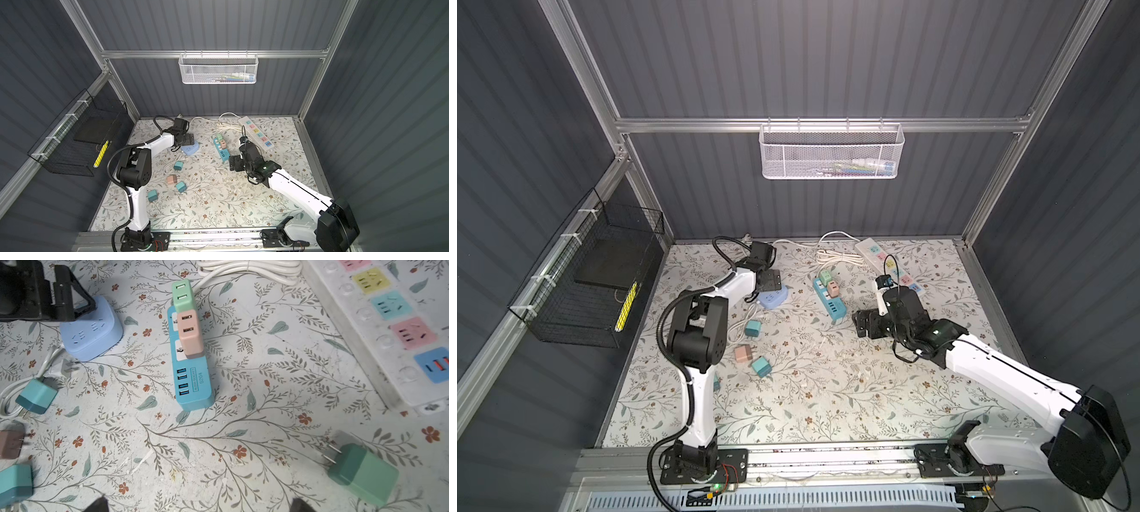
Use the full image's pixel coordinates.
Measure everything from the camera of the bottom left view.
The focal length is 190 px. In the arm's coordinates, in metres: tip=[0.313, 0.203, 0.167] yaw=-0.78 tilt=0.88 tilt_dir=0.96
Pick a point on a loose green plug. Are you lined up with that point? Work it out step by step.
Loose green plug: pixel (365, 473)
Spot straight below the gripper: (222, 494)
Gap right in the image ≈ 0.144 m
Gap up in the image ≈ 0.019 m
Image right, in the arm's axes = (cos(yaw), sin(yaw)) = (cos(-0.78), sin(-0.78)) = (0.711, -0.703)
Image up, in the arm's axes = (-sin(yaw), cos(yaw)) = (0.703, 0.711)
Move = gap right × image right + gap up × image up = 0.144 × (0.711, -0.703) + 0.019 × (0.703, 0.711) = (0.116, -0.088) m
Goal = tip + move = (0.313, 0.203) + (0.116, -0.088) = (0.429, 0.115) m
Length of the move = √(0.116² + (-0.088)²) = 0.146 m
Lined up (within 0.02 m)? 0.146 ≥ 0.02, so no
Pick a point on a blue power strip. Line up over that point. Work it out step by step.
Blue power strip: pixel (193, 385)
Spot straight below the gripper: (222, 494)
Gap right in the image ≈ -0.029 m
Gap up in the image ≈ 0.125 m
Image right, in the arm's axes = (cos(yaw), sin(yaw)) = (cos(-0.78), sin(-0.78)) = (0.711, -0.703)
Image up, in the arm's axes = (-sin(yaw), cos(yaw)) = (0.703, 0.711)
Move = gap right × image right + gap up × image up = -0.029 × (0.711, -0.703) + 0.125 × (0.703, 0.711) = (0.067, 0.109) m
Goal = tip + move = (0.313, 0.203) + (0.067, 0.109) = (0.380, 0.312) m
Length of the move = √(0.067² + 0.109²) = 0.128 m
Already lined up (within 0.02 m)? 0.128 ≥ 0.02, so no
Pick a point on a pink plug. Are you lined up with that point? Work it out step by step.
Pink plug: pixel (190, 333)
Spot straight below the gripper: (222, 494)
Gap right in the image ≈ -0.023 m
Gap up in the image ≈ 0.166 m
Image right, in the arm's axes = (cos(yaw), sin(yaw)) = (cos(-0.78), sin(-0.78)) = (0.711, -0.703)
Image up, in the arm's axes = (-sin(yaw), cos(yaw)) = (0.703, 0.711)
Move = gap right × image right + gap up × image up = -0.023 × (0.711, -0.703) + 0.166 × (0.703, 0.711) = (0.100, 0.134) m
Goal = tip + move = (0.313, 0.203) + (0.100, 0.134) = (0.413, 0.337) m
Length of the move = √(0.100² + 0.134²) = 0.167 m
Lined up (within 0.02 m)? 0.167 ≥ 0.02, so no
